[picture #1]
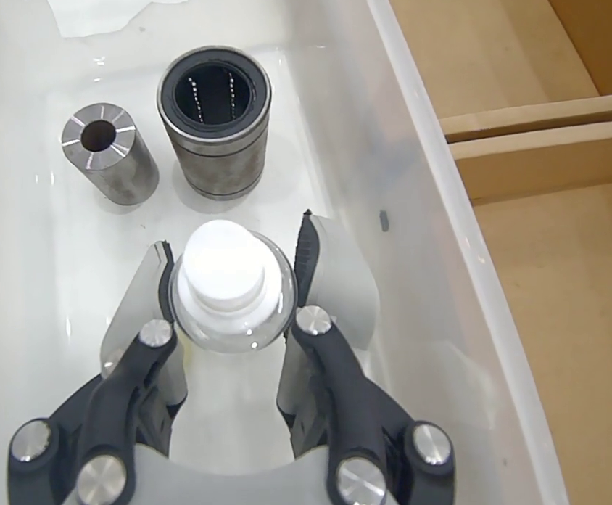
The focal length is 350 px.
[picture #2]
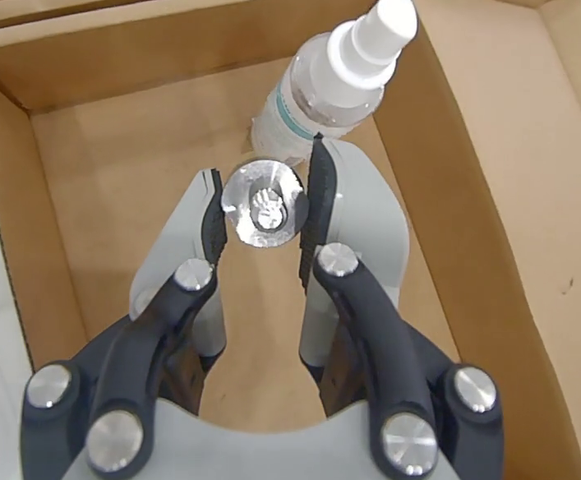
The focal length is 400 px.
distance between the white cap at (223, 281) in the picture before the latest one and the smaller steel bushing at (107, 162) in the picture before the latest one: 4 inches
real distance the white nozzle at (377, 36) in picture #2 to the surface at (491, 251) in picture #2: 6 inches
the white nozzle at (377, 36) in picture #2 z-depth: 4 inches
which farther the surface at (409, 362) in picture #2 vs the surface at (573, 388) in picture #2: the surface at (573, 388) in picture #2
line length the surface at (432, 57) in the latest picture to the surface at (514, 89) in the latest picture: 3 inches
